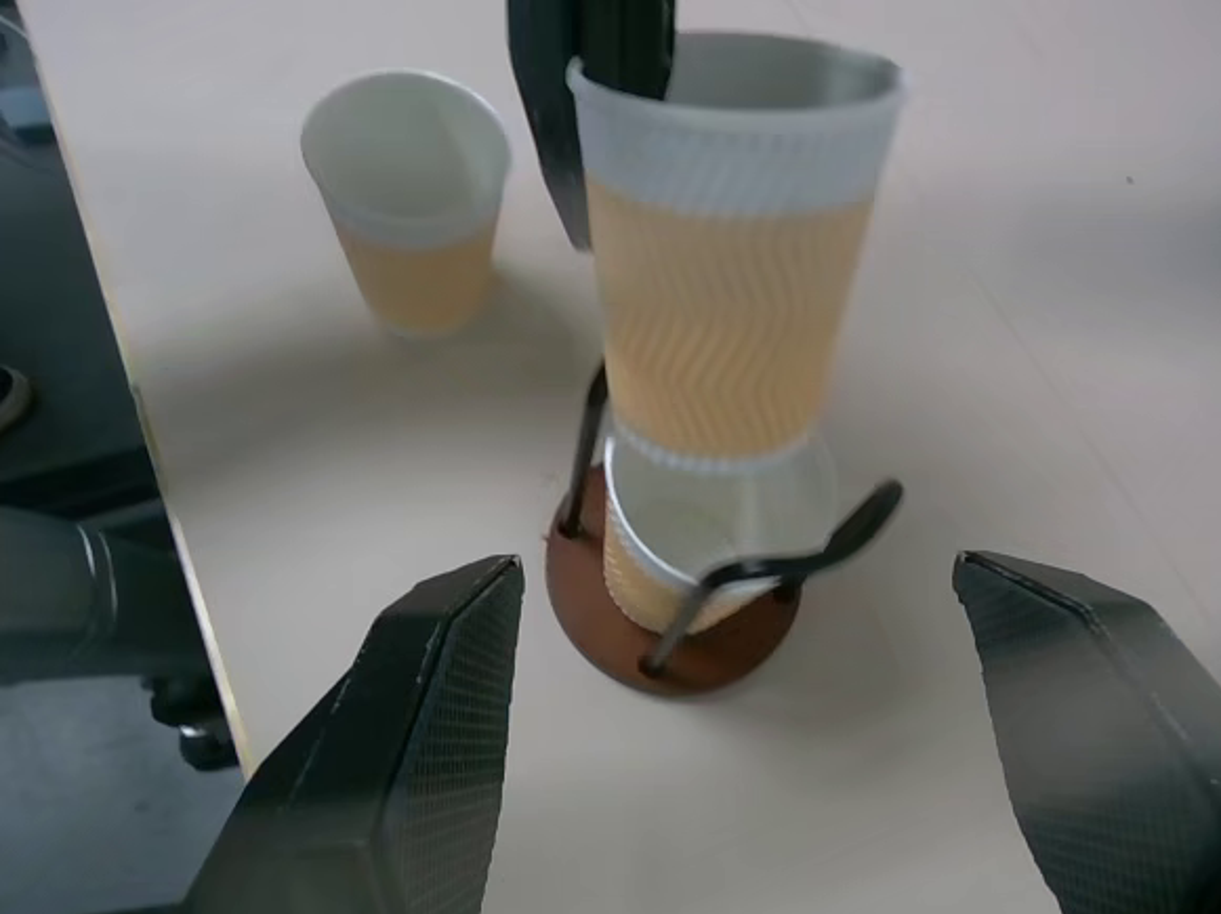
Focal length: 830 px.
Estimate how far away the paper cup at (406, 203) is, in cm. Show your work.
Real span ~ 6.8 cm
Opposite edges: (338, 233), (510, 160)
Span in pixels = sqrt((510 - 338)**2 + (233 - 160)**2) = 187 px
Depth = focal length * real span / span in pixels = 830 * 6.8 / 187 = 30.2 cm
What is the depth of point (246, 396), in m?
0.335
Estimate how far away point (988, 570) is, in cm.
9.5
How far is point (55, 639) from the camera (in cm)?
45.4
